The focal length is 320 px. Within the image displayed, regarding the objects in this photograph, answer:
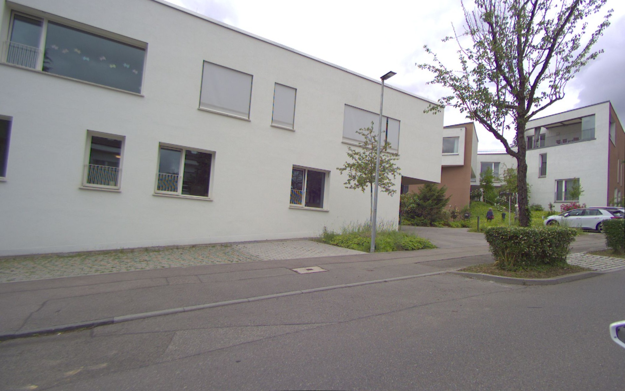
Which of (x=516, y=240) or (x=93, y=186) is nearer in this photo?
(x=516, y=240)

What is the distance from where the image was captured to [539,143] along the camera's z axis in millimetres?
36015

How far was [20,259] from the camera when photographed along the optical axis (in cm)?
846

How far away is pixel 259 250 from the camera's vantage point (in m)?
10.1

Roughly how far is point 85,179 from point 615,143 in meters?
49.7

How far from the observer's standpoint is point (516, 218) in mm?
7784

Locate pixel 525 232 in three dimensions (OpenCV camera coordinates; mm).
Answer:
(4688, 751, 7148)

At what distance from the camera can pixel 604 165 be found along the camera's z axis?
3081cm

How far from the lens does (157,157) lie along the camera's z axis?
474 inches

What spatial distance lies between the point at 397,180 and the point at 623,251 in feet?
31.3

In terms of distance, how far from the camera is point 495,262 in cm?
747

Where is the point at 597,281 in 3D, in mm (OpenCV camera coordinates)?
(5820, 1659, 6608)

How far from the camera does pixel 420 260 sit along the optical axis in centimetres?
888

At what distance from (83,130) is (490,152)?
44358 millimetres

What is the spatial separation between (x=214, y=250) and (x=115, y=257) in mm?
2661

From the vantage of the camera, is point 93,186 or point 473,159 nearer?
point 93,186

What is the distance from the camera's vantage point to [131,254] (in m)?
9.38

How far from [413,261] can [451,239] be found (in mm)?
6574

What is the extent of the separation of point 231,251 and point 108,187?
16.1 feet

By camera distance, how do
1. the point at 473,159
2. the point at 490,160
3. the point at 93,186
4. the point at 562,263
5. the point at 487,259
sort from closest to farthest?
the point at 562,263
the point at 487,259
the point at 93,186
the point at 473,159
the point at 490,160

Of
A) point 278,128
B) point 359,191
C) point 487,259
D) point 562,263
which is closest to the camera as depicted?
point 562,263

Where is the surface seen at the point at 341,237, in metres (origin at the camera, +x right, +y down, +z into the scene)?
(1.04, 1.45, 12.21)

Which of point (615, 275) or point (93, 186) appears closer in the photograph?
point (615, 275)
